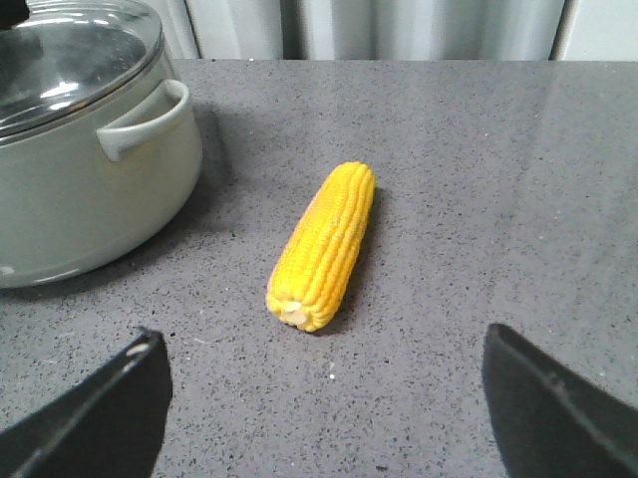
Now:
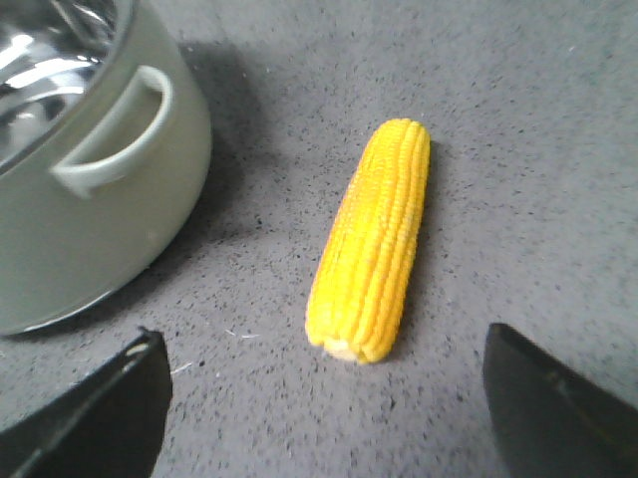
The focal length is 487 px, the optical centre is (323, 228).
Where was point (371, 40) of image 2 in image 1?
[335, 119]
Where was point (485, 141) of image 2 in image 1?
[418, 190]
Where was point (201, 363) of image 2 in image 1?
[172, 334]
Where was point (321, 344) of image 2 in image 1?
[278, 312]
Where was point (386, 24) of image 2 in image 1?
[347, 110]
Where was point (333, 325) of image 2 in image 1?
[289, 287]
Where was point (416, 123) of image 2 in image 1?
[365, 166]
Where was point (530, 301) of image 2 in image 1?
[446, 296]
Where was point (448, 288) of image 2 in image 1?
[383, 285]
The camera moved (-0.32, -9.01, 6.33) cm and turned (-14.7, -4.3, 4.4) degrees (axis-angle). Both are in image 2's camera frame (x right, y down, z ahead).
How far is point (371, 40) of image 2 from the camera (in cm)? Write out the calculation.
Match in image 1: (335, 119)
Lens distortion: small
Corrected for the turn = (335, 119) rotated by (14.7, 4.3, -4.4) degrees = (360, -26)
Parallax in y = -26 - 40 = -66 px
Pixels from centre = -26 - 228 = -254 px
Depth = (focal length * move down - pixels from centre * move ahead) / parallax = (487 * (-9.01) - (-254) * 6.33) / (-66) = (-4387.87 - (-1607.82)) / (-66) = -2780.05 / (-66) = 42.1 cm
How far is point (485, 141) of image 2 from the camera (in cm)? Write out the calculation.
Match in image 1: (418, 190)
Lens distortion: small
Corrected for the turn = (418, 190) rotated by (14.7, 4.3, -4.4) degrees = (455, 47)
Parallax in y = 47 - 141 = -94 px
Pixels from centre = 47 - 228 = -181 px
Depth = (focal length * move down - pixels from centre * move ahead) / parallax = (487 * (-9.01) - (-181) * 6.33) / (-94) = (-4387.87 - (-1145.73)) / (-94) = -3242.14 / (-94) = 34.5 cm
